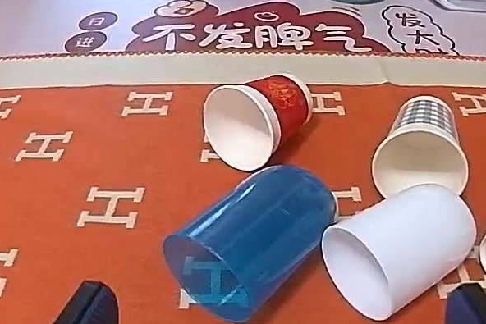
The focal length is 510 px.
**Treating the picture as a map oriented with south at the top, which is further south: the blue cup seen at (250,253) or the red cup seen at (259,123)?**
the red cup

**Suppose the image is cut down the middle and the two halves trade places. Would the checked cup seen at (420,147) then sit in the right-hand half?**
no

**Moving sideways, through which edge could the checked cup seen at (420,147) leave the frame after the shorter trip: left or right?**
right

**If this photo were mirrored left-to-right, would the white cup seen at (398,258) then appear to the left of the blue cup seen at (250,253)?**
yes

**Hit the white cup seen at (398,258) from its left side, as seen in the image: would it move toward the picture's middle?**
no

